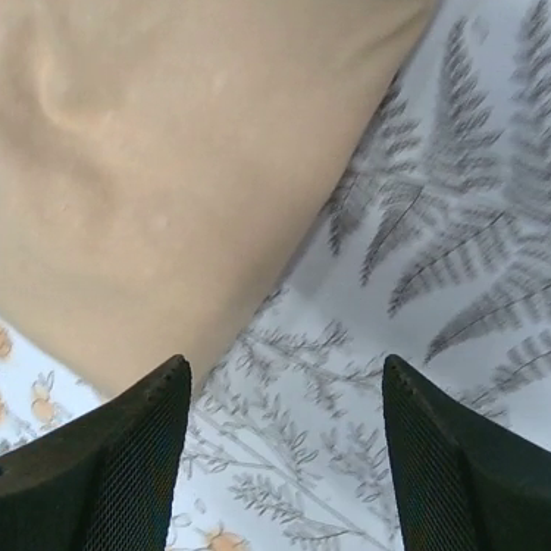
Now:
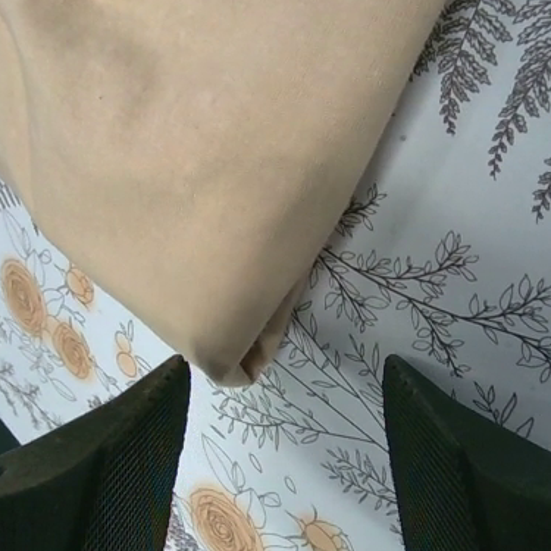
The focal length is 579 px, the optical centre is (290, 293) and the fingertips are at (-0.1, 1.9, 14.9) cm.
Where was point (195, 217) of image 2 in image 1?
[149, 308]
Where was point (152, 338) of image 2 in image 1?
[75, 387]
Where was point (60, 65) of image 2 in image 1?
[28, 176]
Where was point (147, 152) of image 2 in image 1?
[108, 254]
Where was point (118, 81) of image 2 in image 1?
[81, 195]
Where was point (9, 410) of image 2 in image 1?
out of view
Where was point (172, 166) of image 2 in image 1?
[130, 267]
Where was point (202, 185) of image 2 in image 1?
[156, 285]
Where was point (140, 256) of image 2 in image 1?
[96, 333]
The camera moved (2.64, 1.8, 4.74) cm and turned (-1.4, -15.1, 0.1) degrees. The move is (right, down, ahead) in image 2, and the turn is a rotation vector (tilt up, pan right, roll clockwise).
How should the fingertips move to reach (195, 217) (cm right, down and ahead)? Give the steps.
In image 1: (149, 308)
Lens distortion: small
Corrected for the turn = (149, 308) rotated by (1.4, 15.1, -0.1) degrees = (304, 294)
Parallax in x = 304 - 195 = 109 px
Pixels from centre = 304 - 290 = 14 px
Depth = (focal length * move right - pixels from centre * move ahead) / parallax = (579 * 2.64 - 14 * 4.74) / 109 = (1528.56 - 66.36) / 109 = 1462.2 / 109 = 13.4 cm
Right of the camera = (x - centre x) * depth / focal length = (195 - 290) * 13.4 / 579 = -2.2 cm
Down from the camera = (y - centre y) * depth / focal length = (217 - 293) * 13.4 / 579 = -1.8 cm
From the fingertips = (right, down, depth) - fingertips = (-2.2, -1.8, 13.4) - (-0.1, 1.9, 14.9) = (-2.1, -3.7, -1.5) cm
If I closed now, would that point be between the fingertips? no
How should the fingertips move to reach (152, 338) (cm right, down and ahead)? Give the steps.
In image 1: (75, 387)
Lens distortion: small
Corrected for the turn = (75, 387) rotated by (1.4, 15.1, -0.1) degrees = (237, 368)
Parallax in x = 237 - 152 = 85 px
Pixels from centre = 237 - 290 = -53 px
Depth = (focal length * move right - pixels from centre * move ahead) / parallax = (579 * 2.64 - (-53) * 4.74) / 85 = (1528.56 - (-251.22)) / 85 = 1779.78 / 85 = 20.9 cm
Right of the camera = (x - centre x) * depth / focal length = (152 - 290) * 20.9 / 579 = -5.0 cm
Down from the camera = (y - centre y) * depth / focal length = (338 - 293) * 20.9 / 579 = 1.6 cm
From the fingertips = (right, down, depth) - fingertips = (-5.0, 1.6, 20.9) - (-0.1, 1.9, 14.9) = (-4.9, -0.3, 6.0) cm
If I closed now, would that point be between the fingertips? no
